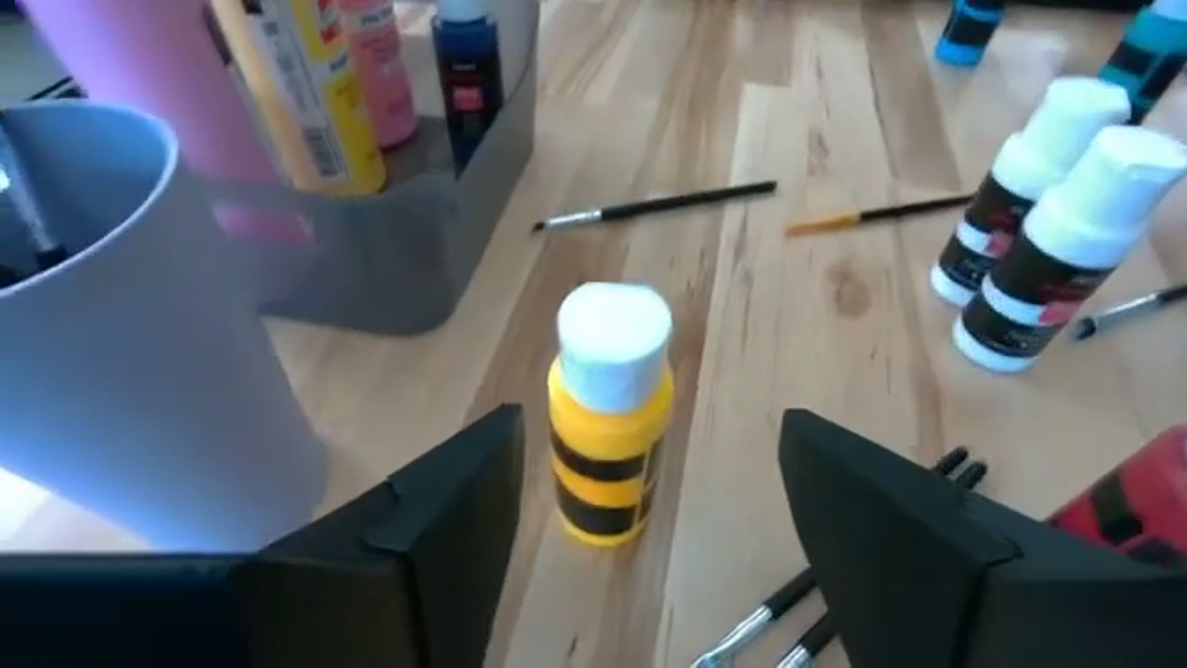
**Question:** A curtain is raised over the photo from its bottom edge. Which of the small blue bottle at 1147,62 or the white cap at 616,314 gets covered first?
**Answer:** the white cap

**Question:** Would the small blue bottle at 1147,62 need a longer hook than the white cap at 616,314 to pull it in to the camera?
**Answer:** yes

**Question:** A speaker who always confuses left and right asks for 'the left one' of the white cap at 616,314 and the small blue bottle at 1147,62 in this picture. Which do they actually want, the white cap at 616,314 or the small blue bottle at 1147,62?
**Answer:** the small blue bottle

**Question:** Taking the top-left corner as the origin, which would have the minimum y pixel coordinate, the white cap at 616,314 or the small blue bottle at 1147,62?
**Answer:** the small blue bottle

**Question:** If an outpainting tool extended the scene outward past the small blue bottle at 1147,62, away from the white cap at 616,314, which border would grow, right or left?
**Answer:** right

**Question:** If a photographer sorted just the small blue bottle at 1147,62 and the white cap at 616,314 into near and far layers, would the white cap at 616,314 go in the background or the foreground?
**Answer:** the foreground

